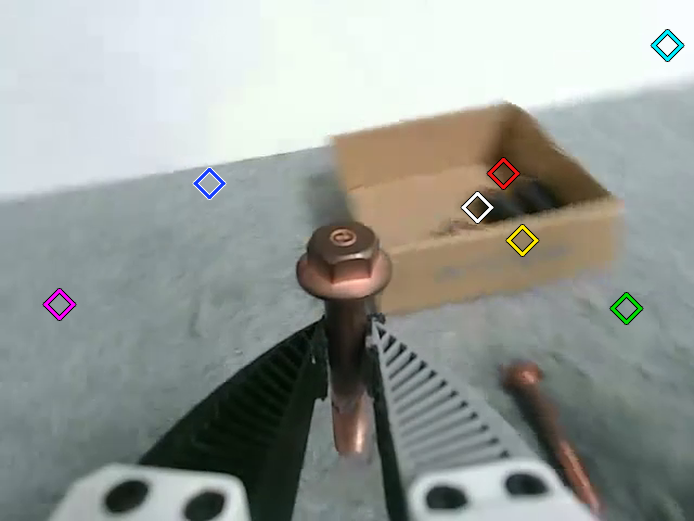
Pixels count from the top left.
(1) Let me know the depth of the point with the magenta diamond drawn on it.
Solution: From where the picture was taken, the point with the magenta diamond drawn on it is about 35.4 cm away.
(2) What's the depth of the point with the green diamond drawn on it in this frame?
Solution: Seen from the camera, the point with the green diamond drawn on it lies at a depth of 30.6 cm.
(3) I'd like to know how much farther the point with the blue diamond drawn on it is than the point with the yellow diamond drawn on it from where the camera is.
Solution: How much farther the point with the blue diamond drawn on it is than the point with the yellow diamond drawn on it from the camera: 18.3 cm.
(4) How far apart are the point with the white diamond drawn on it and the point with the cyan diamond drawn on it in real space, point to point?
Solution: The estimated distance from the point with the cyan diamond drawn on it to the point with the white diamond drawn on it is 26.4 cm.
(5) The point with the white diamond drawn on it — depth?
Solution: The image puts the point with the white diamond drawn on it at a depth of 39.5 cm.
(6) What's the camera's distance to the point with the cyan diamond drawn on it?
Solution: From the lens, the point with the cyan diamond drawn on it is about 46.3 cm away.
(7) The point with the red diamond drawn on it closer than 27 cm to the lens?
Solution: No.
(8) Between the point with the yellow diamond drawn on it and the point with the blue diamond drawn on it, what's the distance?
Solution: The estimated distance from the point with the blue diamond drawn on it to the point with the yellow diamond drawn on it is 30.2 cm.
